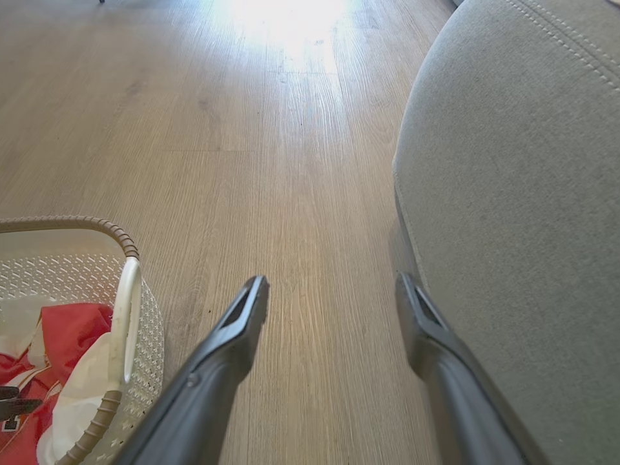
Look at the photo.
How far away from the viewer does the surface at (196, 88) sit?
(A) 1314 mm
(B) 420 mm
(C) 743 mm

C

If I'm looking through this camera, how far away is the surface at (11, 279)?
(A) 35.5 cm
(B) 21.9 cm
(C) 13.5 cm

A

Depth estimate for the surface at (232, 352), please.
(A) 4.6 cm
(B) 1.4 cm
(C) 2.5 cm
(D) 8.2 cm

D

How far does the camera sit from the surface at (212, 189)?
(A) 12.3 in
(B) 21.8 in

B

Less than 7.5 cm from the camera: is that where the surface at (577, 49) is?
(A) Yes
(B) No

B

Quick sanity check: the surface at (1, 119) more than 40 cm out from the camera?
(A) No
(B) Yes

B

